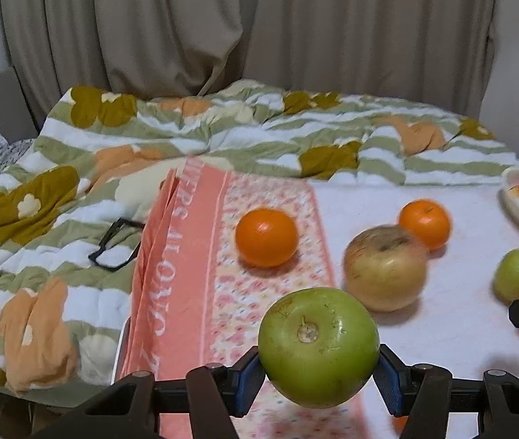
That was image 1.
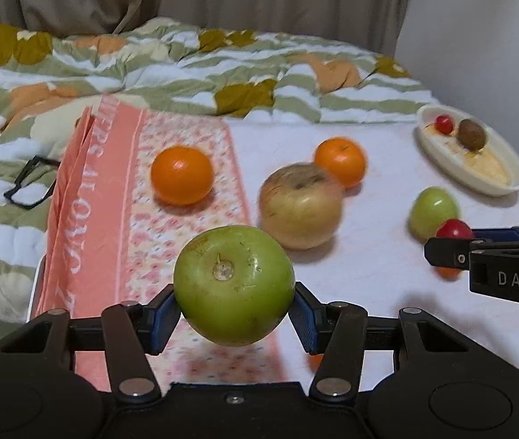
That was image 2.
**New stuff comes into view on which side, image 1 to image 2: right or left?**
right

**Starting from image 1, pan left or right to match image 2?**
right

